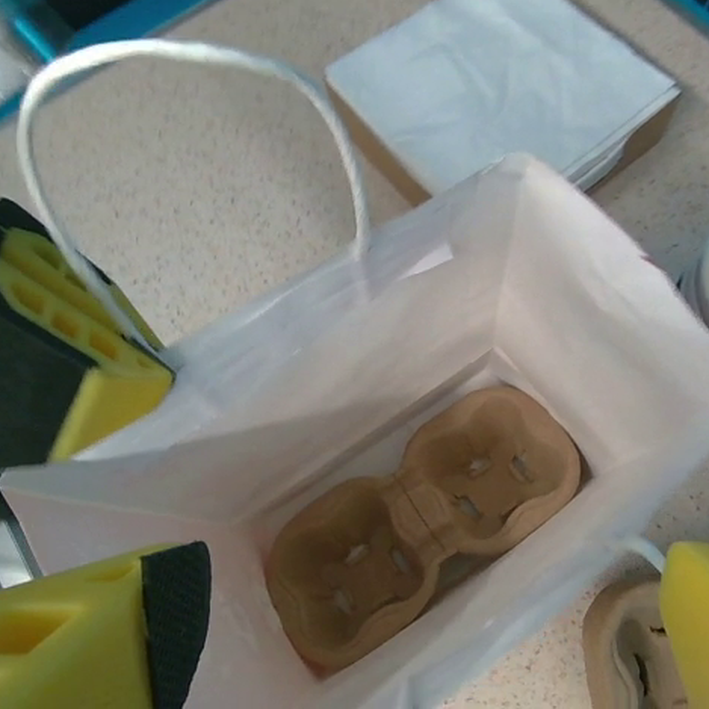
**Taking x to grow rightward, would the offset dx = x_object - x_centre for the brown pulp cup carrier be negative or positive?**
positive

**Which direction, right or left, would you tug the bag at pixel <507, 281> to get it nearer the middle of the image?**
left

